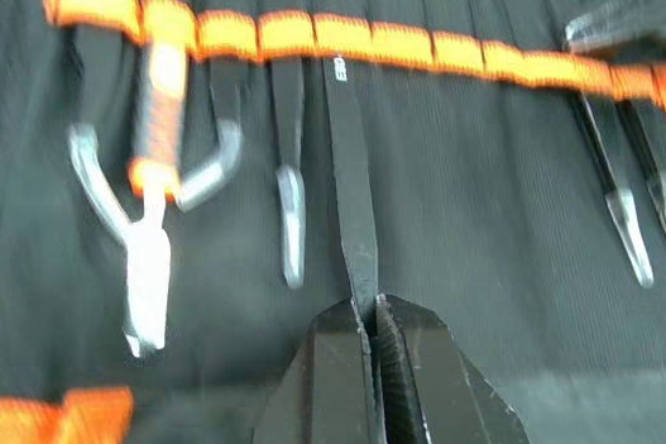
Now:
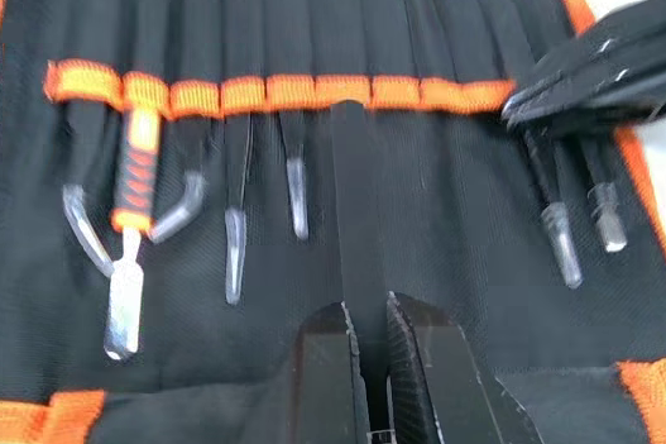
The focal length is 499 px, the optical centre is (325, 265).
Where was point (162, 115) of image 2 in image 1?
[189, 52]
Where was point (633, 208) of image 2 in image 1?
out of view
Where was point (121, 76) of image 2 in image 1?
out of view
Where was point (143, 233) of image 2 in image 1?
[169, 193]
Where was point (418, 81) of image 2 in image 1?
[480, 43]
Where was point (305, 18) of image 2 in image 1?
out of view
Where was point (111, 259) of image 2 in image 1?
[130, 221]
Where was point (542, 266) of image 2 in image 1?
[611, 259]
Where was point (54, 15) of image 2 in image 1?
out of view
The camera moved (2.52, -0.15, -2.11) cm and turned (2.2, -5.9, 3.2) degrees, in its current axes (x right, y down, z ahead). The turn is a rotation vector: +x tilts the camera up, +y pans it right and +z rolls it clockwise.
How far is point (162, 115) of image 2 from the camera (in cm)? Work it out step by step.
Same point in image 1: (189, 52)
Lens distortion: small
Without the rotation = (189, 52) rotated by (-2.2, 5.9, -3.2) degrees = (234, 85)
Parallax in x = 234 − 162 = 72 px
Pixels from centre = 234 − 325 = -91 px
Depth = (focal length × move right − pixels from centre × move ahead) / parallax = (499 × 2.52 − (-91) × (-2.11)) / 72 = (1257.48 − 192.01) / 72 = 1065.47 / 72 = 14.8 cm
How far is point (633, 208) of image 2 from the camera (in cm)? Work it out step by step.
Same point in image 1: out of view, so can't triangulate
Depth by eye ≈ 15.2 cm
